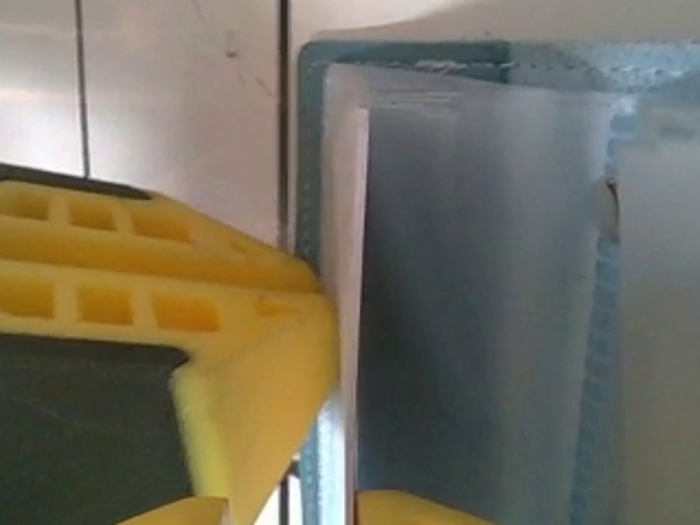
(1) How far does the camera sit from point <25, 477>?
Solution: 108 mm
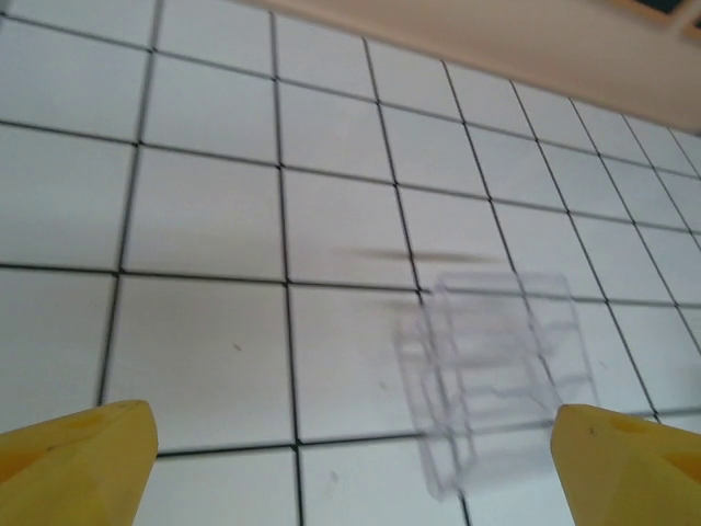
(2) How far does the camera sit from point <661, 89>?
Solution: 628 mm
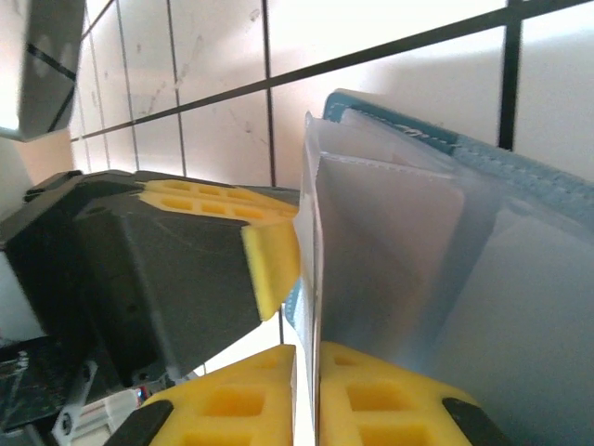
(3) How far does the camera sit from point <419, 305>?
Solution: 105 mm
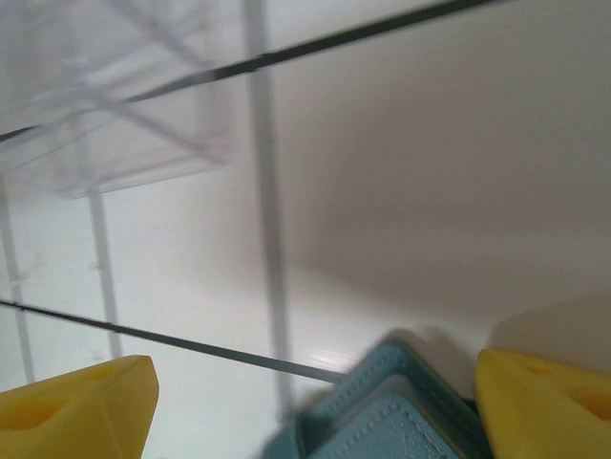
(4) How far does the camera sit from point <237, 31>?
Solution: 119 mm
